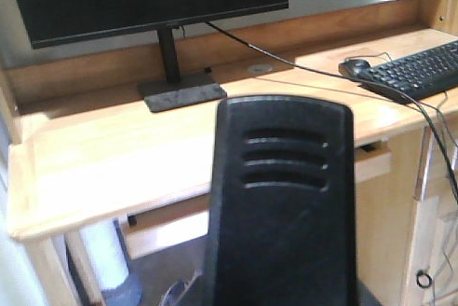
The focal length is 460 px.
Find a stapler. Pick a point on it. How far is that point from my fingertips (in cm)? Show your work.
Where the fingertips would meet: at (274, 304), depth ≈ 12.0 cm
Stapler: at (281, 219), depth ≈ 10.2 cm
Forward = object depth - fingertip depth = 10.2 - 12.0 = -1.8 cm
Right of the fingertips ≈ 0.2 cm
Down from the fingertips ≈ -2.3 cm
Straight-line distance = √(forward² + right² + down²) = √((-1.8)² + 0.2² + (-2.3)²) = 2.9 cm
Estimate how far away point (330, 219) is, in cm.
10.4
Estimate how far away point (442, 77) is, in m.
1.00
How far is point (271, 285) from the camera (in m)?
0.10
